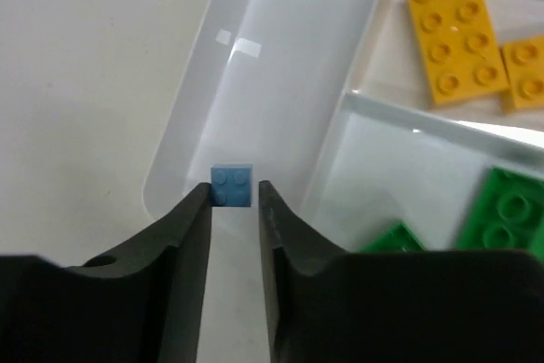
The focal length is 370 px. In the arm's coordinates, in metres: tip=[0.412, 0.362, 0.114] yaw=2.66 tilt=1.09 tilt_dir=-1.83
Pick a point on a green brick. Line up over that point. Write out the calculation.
Green brick: pixel (508, 211)
Where the gripper would land: (234, 189)
Error right in the image ~ 0.105 m
Error up in the image ~ -0.012 m
Image right, in the arm's axes = (cos(yaw), sin(yaw)) = (cos(2.66), sin(2.66)) = (-0.886, 0.463)
Image up, in the arm's axes = (-sin(yaw), cos(yaw)) = (-0.463, -0.886)
Move = error right * image right + error up * image up = 0.105 * (-0.886, 0.463) + (-0.012) * (-0.463, -0.886) = (-0.087, 0.059) m
New position = tip + move = (0.412, 0.362) + (-0.087, 0.059) = (0.325, 0.421) m
Length of the move = sqrt((-0.087)**2 + 0.059**2) = 0.105 m
Already lined up (within 0.02 m)? 0.105 >= 0.02, so no
